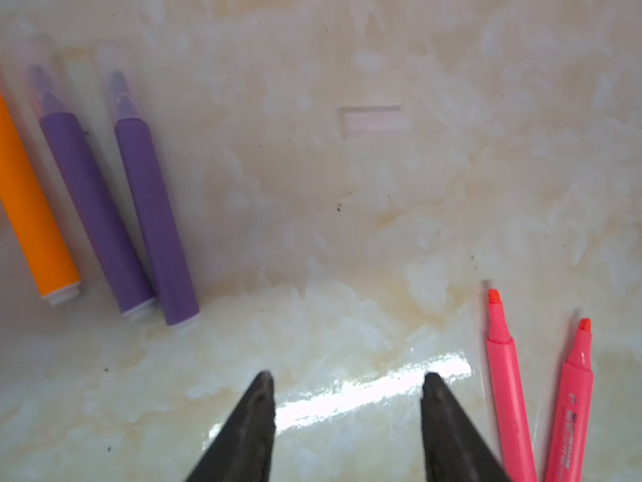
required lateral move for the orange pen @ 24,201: left
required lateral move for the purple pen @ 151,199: left
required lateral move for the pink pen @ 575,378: right
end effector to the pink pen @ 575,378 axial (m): 0.07
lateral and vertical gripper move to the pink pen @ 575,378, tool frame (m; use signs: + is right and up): (0.13, -0.09)
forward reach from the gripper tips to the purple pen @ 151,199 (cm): 9
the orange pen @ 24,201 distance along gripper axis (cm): 8
